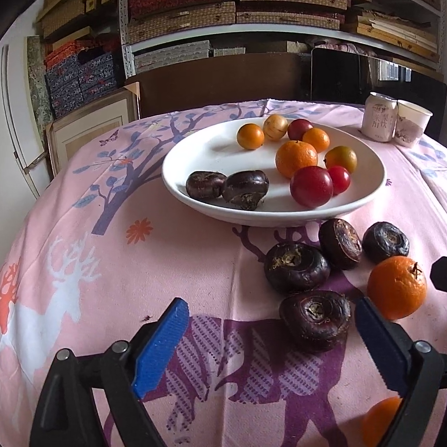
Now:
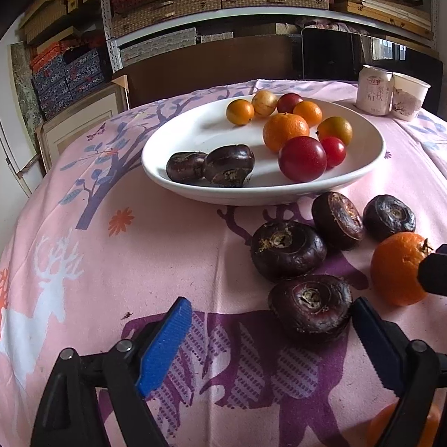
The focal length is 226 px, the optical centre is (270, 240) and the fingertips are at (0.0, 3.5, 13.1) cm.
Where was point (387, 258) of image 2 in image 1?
[382, 278]
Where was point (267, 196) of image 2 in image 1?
[280, 220]
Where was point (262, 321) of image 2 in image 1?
[273, 328]
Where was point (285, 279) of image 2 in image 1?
[294, 293]
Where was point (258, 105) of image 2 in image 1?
[270, 128]
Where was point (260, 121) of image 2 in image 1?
[271, 144]
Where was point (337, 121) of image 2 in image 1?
[343, 151]
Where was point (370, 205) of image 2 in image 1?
[369, 231]
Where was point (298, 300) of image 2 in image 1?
[305, 311]
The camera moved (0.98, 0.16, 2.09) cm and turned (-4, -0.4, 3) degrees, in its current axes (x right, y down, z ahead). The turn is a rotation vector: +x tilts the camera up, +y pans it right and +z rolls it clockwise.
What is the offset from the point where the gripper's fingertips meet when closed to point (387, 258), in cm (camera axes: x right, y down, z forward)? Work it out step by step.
In image 1: (382, 278)
Lens distortion: too large to triangulate
Depth ≈ 11.3 cm
Right of the camera ≈ 6.5 cm
Down from the camera ≈ 1.0 cm
Offset = (right, down, depth) - fingertips = (6.5, 1.0, 11.3) - (0.0, 3.5, 13.1) = (6.5, -2.5, -1.8) cm
Between the fingers? no
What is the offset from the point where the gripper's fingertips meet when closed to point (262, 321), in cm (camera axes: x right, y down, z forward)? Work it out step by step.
In image 1: (273, 328)
Lens distortion: small
Without the rotation = (273, 328) rotated by (4, 0.4, -3) degrees = (279, 310)
Disparity in x = 279 - 262 = 17 px
Pixels from centre = 279 - 270 = 9 px
Depth = (focal length × move right - pixels from centre × move ahead) / disparity = (226 × 0.98 - 9 × 2.09) / 17 = (221.48 - 18.81) / 17 = 202.67 / 17 = 11.9 cm
Right of the camera ≈ -0.5 cm
Down from the camera ≈ 4.5 cm
Offset = (right, down, depth) - fingertips = (-0.5, 4.5, 11.9) - (0.0, 3.5, 13.1) = (-0.5, 1.0, -1.2) cm
Between the fingers? yes
